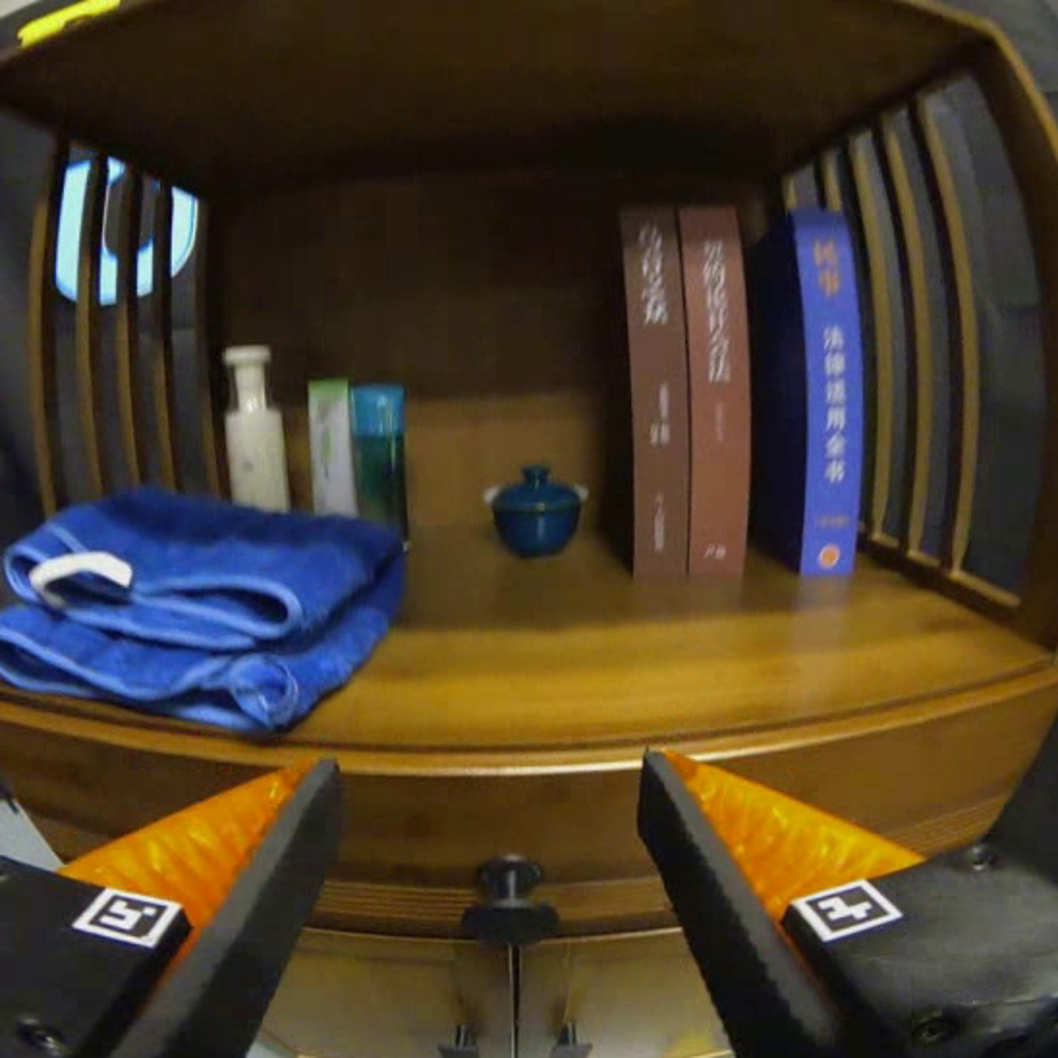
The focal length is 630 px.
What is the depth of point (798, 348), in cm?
35.2
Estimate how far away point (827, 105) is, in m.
0.296
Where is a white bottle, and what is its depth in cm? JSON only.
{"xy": [253, 431], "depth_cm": 43.1}
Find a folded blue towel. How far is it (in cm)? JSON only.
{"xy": [199, 605], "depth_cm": 24.6}
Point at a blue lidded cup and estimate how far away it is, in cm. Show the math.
Position in the image: (535, 514)
Opposite edges: (498, 540), (577, 484)
Span in the image = √((577 - 498)² + (540 - 484)²) = 97 px
True span ≈ 7.1 cm
Depth = focal length × true span / span in the image = 630 × 7.1 / 97 = 46.1 cm
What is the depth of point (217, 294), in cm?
51.4
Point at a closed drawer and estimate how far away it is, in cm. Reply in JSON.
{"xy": [402, 836], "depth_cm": 20.8}
